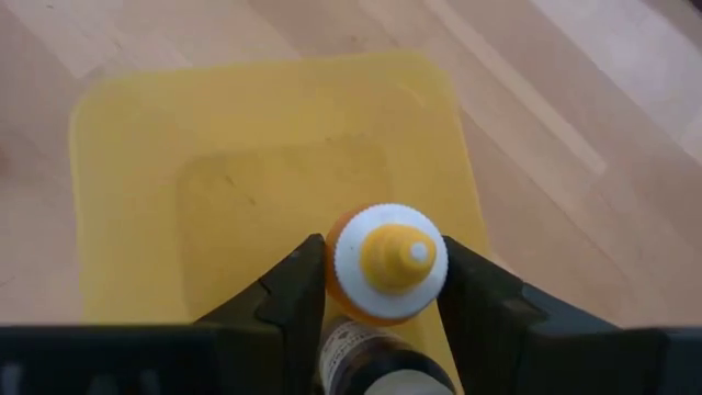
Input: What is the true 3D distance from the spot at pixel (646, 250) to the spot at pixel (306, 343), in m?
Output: 0.217 m
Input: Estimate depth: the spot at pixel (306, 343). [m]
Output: 0.074 m
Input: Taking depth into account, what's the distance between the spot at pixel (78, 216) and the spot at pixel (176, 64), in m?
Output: 0.086 m
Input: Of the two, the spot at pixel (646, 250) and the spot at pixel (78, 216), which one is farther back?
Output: the spot at pixel (646, 250)
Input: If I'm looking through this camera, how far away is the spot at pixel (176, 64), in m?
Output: 0.178 m
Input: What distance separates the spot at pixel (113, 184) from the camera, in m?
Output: 0.163 m
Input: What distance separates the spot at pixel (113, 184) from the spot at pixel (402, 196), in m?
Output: 0.137 m
